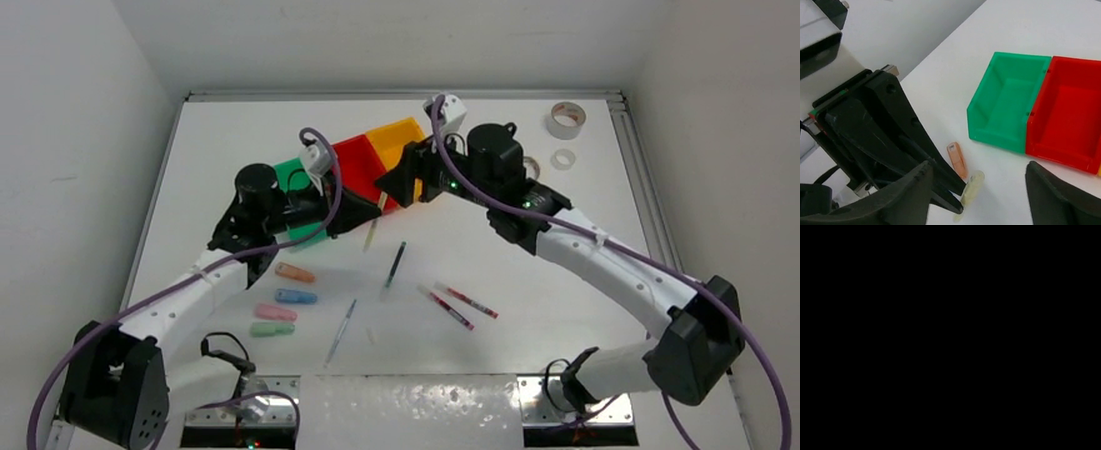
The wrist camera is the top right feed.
The green bin seen at (1006, 102), left or right of the fingertips, and how much? Round it. 6 cm right.
With 70 cm more along my pointing direction, would I still be short of the green bin seen at (1006, 102)? Yes or no? No.
